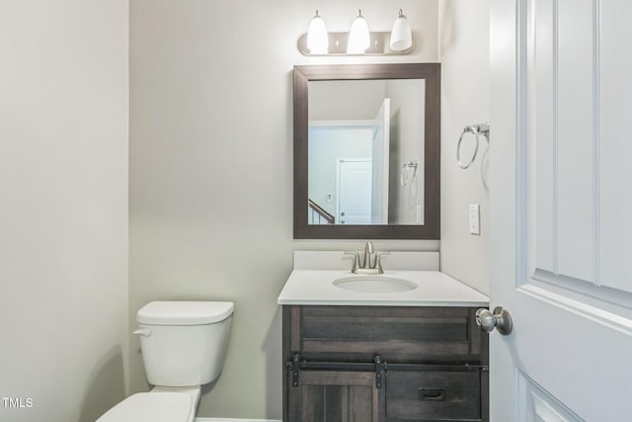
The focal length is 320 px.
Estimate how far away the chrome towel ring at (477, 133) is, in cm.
116.7
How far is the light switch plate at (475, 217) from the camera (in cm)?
130.2
